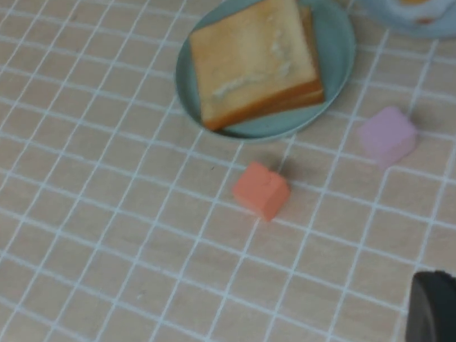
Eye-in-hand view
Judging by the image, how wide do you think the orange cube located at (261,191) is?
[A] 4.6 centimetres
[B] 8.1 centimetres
A
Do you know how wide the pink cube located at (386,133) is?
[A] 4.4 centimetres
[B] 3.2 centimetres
A
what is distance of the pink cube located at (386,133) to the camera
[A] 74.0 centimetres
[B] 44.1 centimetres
B
